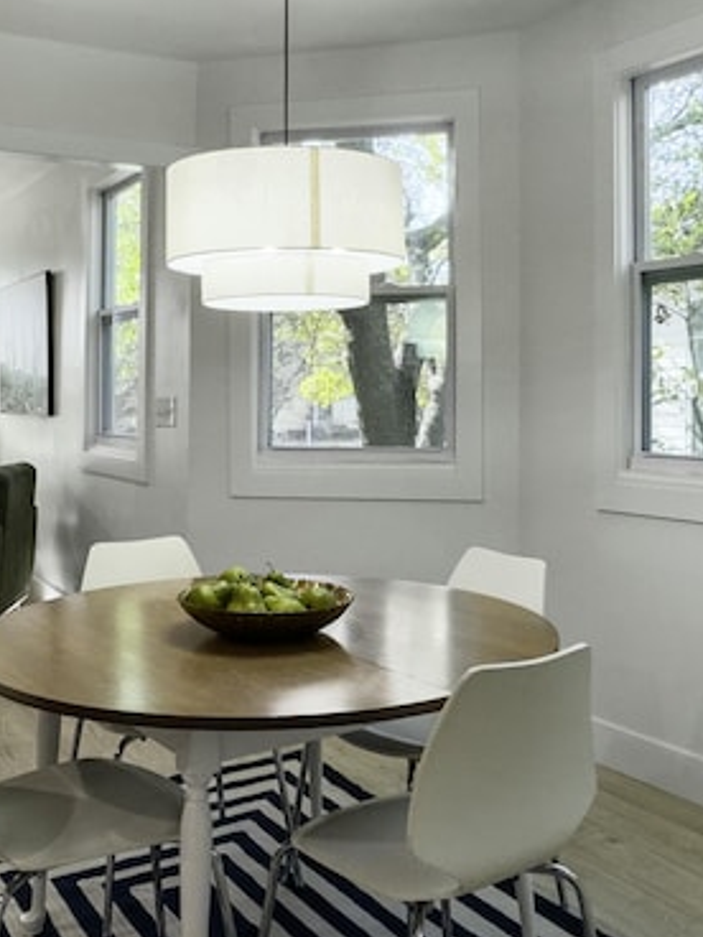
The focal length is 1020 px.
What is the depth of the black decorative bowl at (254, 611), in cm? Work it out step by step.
Endpoints: (178, 602), (352, 602)
Real span ≈ 33.7 cm
Span in pixels = 352 - 178 = 174 px
Depth = focal length · real span / span in pixels = 1020 · 33.7 / 174 = 197.6 cm
